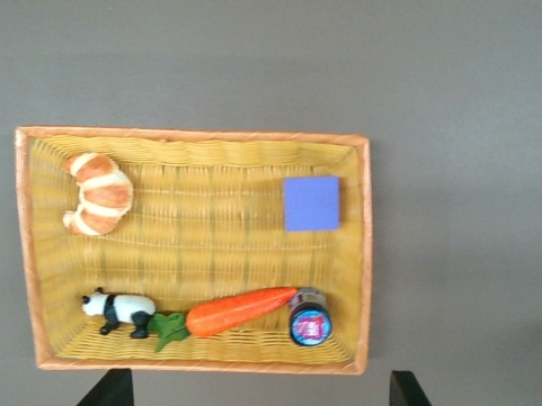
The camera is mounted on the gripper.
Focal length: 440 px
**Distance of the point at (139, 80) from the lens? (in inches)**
22 inches.

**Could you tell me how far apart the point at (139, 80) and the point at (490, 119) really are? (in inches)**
17 inches.

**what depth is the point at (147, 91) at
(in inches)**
22 inches.

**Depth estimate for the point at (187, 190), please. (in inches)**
22 inches.

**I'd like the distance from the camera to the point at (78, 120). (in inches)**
22 inches.

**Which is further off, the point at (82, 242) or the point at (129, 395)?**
The point at (82, 242).

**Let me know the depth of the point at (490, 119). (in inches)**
22 inches.

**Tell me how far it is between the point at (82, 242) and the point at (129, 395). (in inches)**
18 inches.

